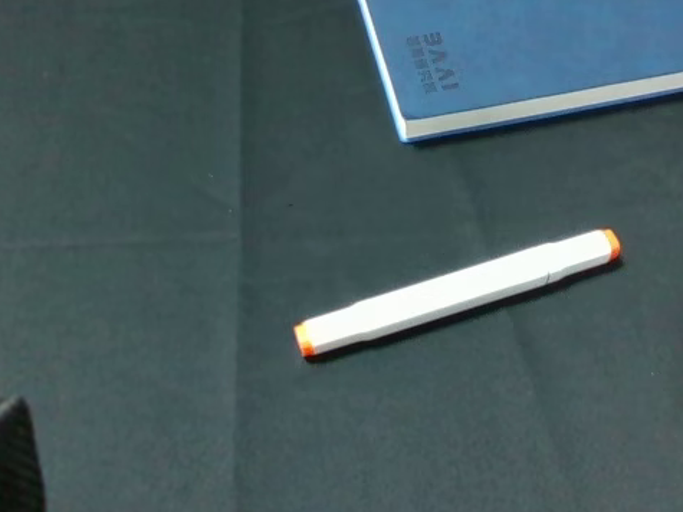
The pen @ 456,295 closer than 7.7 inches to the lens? no
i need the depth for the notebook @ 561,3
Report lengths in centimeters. Looks like 46.3 centimeters.
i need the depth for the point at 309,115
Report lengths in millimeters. I'd estimate 453 millimeters.
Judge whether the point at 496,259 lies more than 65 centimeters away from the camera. no
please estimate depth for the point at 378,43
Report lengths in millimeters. The depth is 453 millimeters.
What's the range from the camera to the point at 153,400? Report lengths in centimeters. About 36.9 centimeters from the camera.
